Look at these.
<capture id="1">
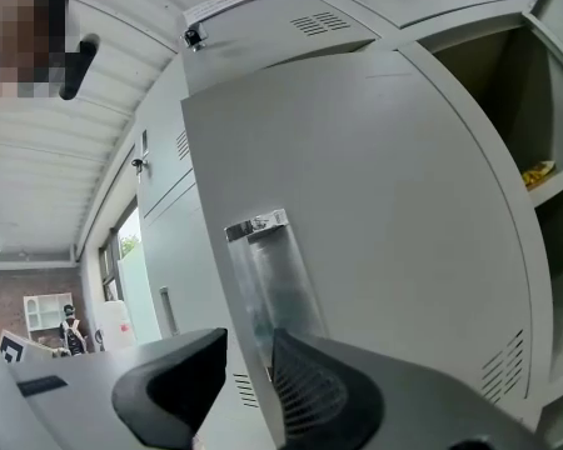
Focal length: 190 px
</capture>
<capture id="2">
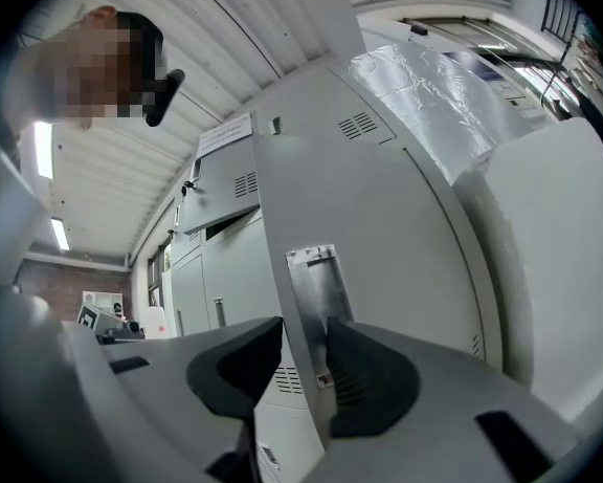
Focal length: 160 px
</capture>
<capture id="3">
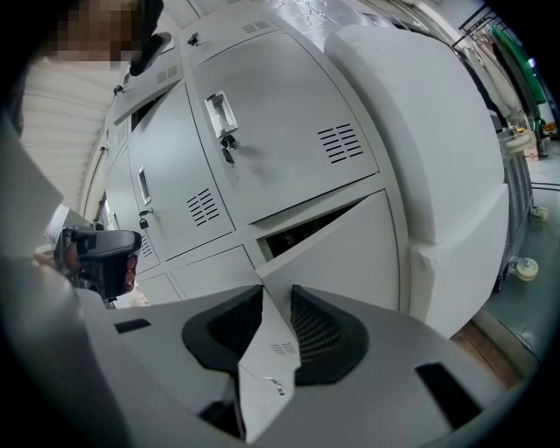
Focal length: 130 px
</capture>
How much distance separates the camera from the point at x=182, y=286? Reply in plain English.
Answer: The camera sees the point at x=182, y=286 at a depth of 0.306 metres.
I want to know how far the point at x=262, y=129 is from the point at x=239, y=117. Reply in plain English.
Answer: The point at x=239, y=117 lies at a distance from the point at x=262, y=129 of about 0.053 metres.
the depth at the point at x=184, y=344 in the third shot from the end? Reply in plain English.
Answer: The depth at the point at x=184, y=344 in the third shot from the end is 0.074 metres.
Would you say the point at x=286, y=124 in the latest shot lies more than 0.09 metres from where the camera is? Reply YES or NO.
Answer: YES
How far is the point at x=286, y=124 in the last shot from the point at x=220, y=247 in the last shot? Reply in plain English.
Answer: Measured in 3D, the distance from the point at x=286, y=124 in the last shot to the point at x=220, y=247 in the last shot is 0.270 metres.
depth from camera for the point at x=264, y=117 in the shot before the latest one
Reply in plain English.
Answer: The point at x=264, y=117 in the shot before the latest one is at a depth of 0.433 metres.
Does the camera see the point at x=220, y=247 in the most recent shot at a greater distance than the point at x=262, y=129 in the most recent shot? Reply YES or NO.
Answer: YES
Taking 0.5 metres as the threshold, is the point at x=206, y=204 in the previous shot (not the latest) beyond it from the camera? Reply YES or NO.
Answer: NO
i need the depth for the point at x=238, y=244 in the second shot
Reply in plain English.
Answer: From the lens, the point at x=238, y=244 in the second shot is about 0.378 metres away.
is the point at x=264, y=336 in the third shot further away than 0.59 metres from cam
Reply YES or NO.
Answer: NO
